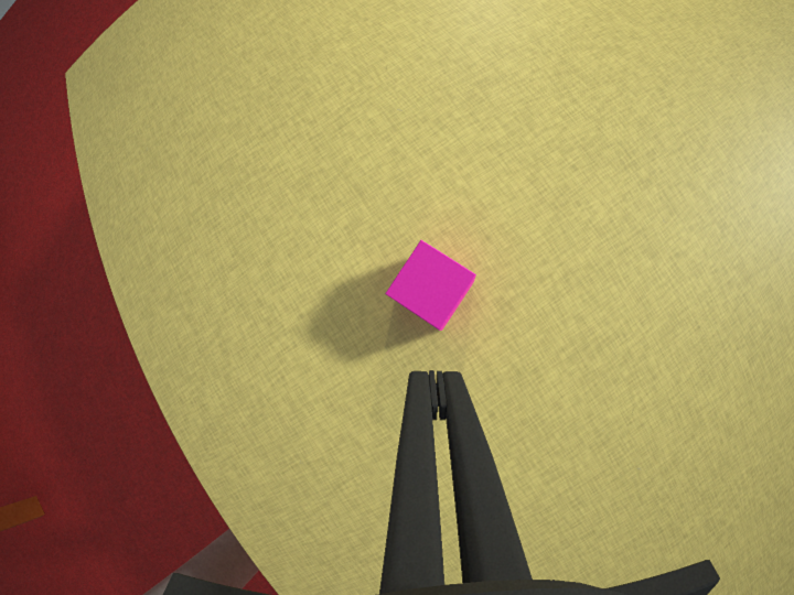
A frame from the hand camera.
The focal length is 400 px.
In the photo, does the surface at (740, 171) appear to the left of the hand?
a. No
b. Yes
a
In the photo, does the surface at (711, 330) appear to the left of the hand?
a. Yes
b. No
b
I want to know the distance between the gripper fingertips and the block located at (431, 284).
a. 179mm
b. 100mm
b
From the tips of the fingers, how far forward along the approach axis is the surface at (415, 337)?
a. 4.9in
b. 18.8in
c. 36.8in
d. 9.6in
a
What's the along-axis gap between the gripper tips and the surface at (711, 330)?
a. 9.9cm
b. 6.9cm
a
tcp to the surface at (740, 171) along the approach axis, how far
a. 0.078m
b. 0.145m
b
